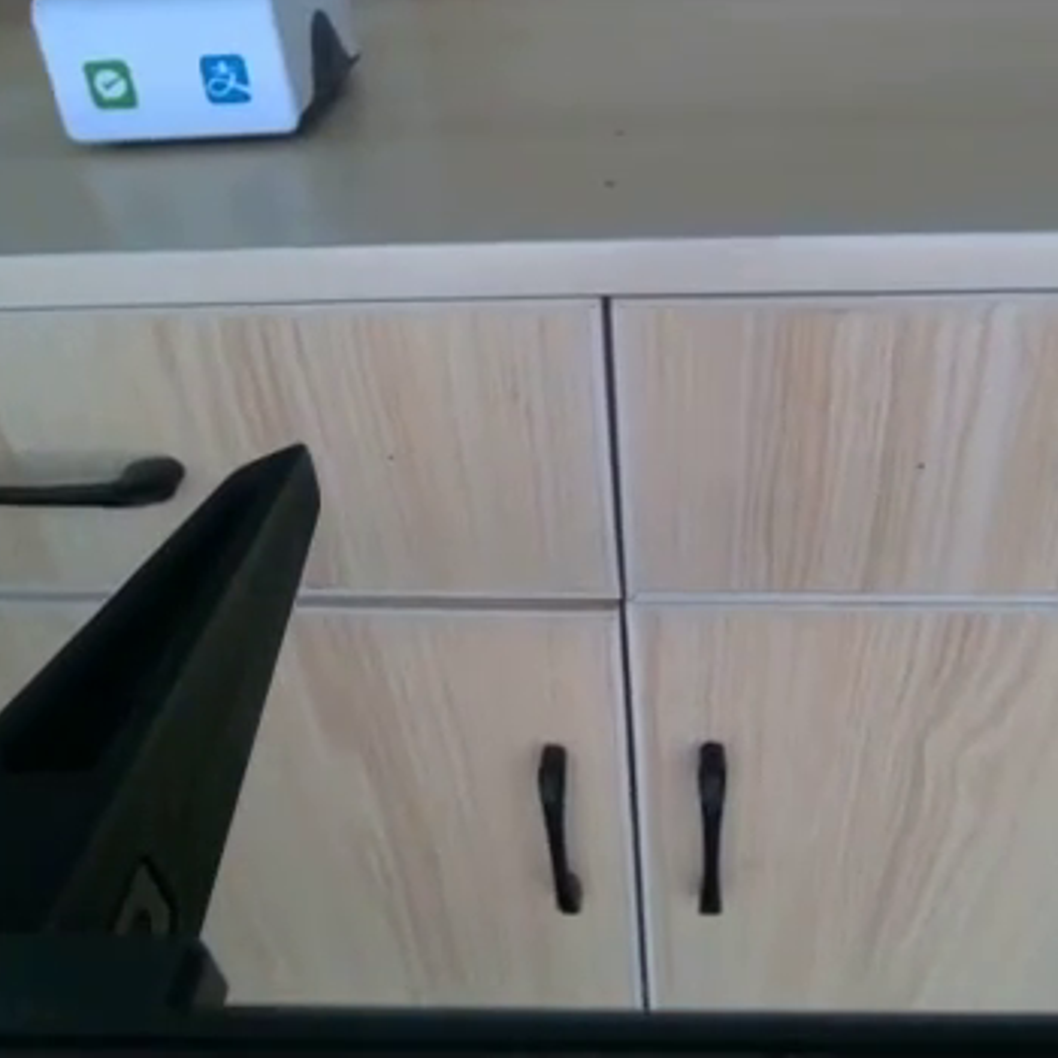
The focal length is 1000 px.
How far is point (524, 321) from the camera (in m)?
0.305
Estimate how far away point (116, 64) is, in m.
0.353
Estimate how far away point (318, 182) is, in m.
0.337
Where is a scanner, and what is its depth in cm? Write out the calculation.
Pixel: (185, 52)
Opposite edges: (43, 57), (355, 57)
Size in pixels = 355 - 43 = 312 px
Real size ≈ 11.6 cm
Distance = focal length · real size / size in pixels = 1000 · 11.6 / 312 = 37.2 cm
